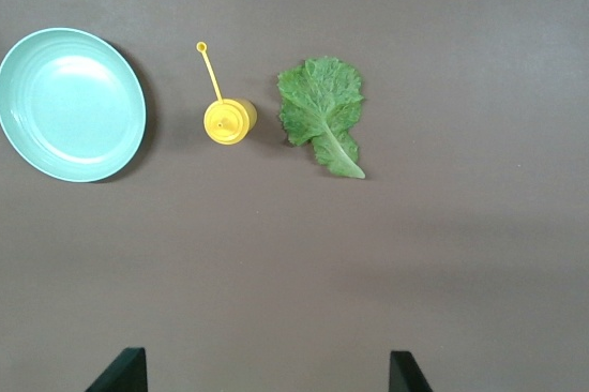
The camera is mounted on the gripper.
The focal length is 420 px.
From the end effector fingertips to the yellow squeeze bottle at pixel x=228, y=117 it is 12.2 in.
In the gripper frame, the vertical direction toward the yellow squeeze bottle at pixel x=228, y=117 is up.
